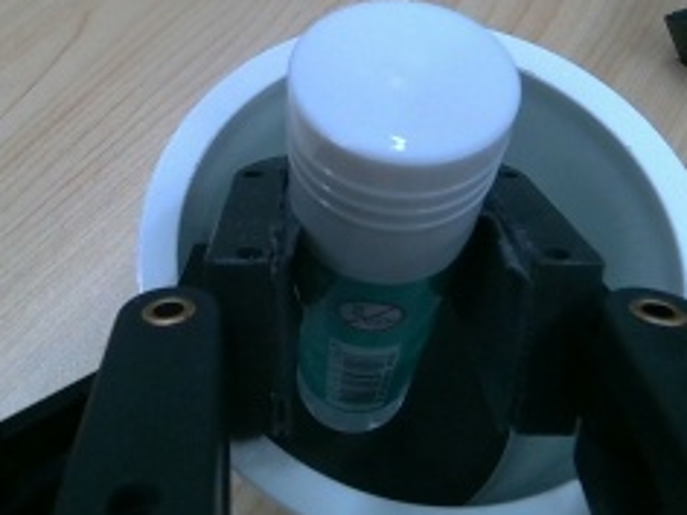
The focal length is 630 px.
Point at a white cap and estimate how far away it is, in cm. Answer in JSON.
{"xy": [400, 135], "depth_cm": 6.6}
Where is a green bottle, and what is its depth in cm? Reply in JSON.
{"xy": [365, 330], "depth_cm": 9.4}
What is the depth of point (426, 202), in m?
0.070
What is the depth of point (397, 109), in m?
0.067
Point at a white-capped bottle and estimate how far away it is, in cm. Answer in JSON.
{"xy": [400, 187], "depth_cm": 6.8}
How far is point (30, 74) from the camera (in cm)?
23.1
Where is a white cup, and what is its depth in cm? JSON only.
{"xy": [630, 135], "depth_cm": 10.5}
